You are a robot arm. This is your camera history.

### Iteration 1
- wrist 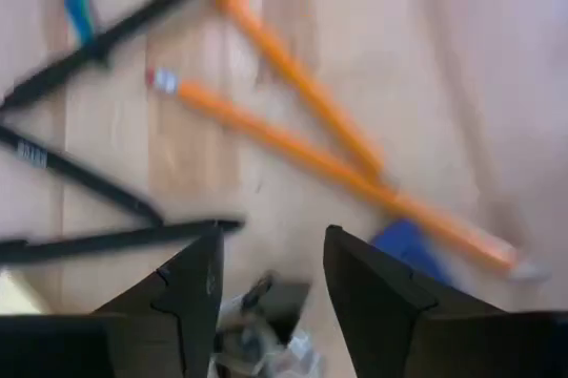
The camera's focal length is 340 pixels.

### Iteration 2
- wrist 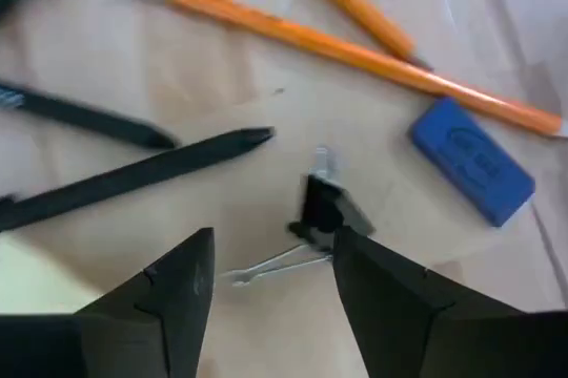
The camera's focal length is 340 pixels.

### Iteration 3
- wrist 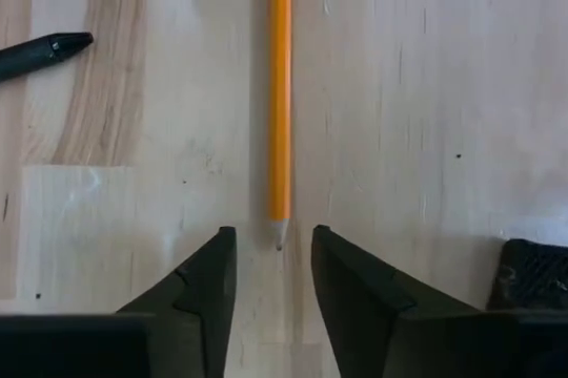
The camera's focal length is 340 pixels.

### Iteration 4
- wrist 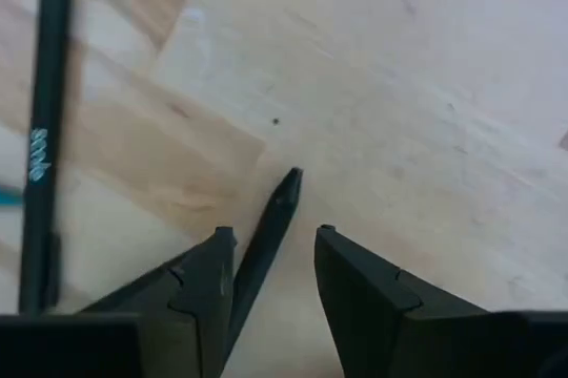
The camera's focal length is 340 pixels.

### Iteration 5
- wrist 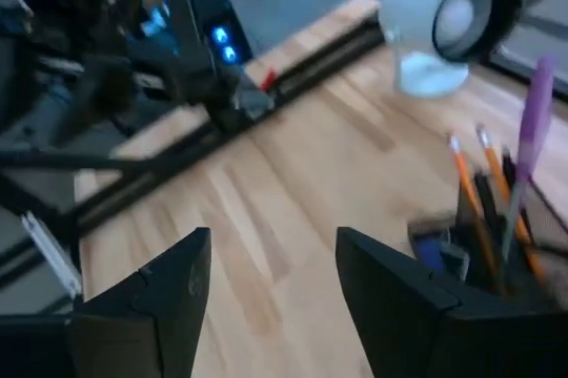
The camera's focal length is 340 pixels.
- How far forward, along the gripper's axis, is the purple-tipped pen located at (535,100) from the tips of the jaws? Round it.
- 20 cm.
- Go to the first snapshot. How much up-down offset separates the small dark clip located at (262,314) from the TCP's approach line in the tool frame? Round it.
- 4 cm down.
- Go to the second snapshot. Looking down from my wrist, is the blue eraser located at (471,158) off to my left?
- No.
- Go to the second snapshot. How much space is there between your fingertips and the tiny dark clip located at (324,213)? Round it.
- 3 cm.
